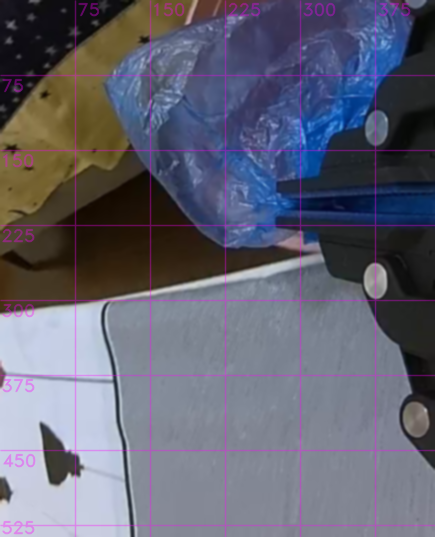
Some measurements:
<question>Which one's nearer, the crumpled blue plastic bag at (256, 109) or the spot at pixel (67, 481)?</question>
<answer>the crumpled blue plastic bag at (256, 109)</answer>
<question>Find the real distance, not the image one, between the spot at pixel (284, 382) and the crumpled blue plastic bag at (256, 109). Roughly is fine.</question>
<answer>around 11 centimeters</answer>
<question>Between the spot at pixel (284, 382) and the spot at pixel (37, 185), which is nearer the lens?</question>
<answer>the spot at pixel (284, 382)</answer>
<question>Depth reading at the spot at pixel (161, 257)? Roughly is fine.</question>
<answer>around 85 centimeters</answer>
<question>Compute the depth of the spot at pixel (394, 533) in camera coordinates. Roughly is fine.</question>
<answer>around 14 centimeters</answer>
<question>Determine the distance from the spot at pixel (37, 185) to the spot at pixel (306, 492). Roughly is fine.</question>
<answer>around 59 centimeters</answer>
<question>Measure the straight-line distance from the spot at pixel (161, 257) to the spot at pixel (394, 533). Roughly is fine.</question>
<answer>around 74 centimeters</answer>
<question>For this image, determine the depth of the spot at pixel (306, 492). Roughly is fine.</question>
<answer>around 17 centimeters</answer>
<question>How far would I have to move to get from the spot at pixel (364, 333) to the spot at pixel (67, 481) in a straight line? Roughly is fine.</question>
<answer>around 27 centimeters</answer>
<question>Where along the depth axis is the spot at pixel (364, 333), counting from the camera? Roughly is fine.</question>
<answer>around 16 centimeters</answer>
